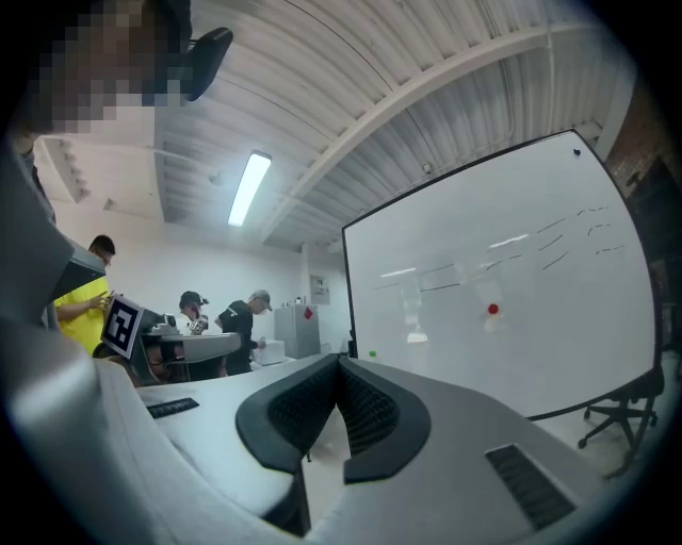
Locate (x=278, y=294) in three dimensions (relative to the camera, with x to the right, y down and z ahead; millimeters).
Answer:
(-1301, 468, 3239)

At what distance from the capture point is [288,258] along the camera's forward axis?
3.608m

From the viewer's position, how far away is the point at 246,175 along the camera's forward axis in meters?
1.364

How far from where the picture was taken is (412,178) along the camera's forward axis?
2177 millimetres

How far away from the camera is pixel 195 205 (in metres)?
2.048

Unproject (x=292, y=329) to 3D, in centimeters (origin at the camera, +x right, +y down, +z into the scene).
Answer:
(-81.1, 96.5, 256.6)

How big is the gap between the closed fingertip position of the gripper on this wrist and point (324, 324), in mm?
3644

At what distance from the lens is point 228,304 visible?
2.547 m

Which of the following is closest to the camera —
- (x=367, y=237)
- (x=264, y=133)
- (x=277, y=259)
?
(x=367, y=237)

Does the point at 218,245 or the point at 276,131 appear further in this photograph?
the point at 218,245

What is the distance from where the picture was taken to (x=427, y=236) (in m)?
0.608

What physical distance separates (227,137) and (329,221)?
2231 mm

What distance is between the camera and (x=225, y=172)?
4.667ft

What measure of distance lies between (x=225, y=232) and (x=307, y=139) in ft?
7.847

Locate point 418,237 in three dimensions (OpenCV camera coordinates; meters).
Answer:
(0.326, -0.144, 0.636)

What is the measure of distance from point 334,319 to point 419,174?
3383mm

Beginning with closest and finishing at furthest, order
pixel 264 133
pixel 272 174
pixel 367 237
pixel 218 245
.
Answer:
pixel 367 237 → pixel 264 133 → pixel 272 174 → pixel 218 245

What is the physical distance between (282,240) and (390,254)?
132.04 inches

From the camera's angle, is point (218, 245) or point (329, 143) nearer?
point (329, 143)

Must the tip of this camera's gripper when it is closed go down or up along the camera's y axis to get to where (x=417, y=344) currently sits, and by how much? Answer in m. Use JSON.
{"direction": "down", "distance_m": 0.230}

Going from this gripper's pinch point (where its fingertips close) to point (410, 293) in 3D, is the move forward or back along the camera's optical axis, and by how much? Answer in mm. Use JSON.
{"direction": "forward", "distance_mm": 518}

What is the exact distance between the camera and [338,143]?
4.928 ft

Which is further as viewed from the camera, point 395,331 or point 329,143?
point 329,143

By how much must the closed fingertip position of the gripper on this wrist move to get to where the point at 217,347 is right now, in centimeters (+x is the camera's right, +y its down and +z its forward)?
(-15.3, 4.6, 6.3)

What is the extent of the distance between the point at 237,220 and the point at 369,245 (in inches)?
82.66

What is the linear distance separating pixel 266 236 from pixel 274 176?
4.389 ft

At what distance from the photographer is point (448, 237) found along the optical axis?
55.2cm
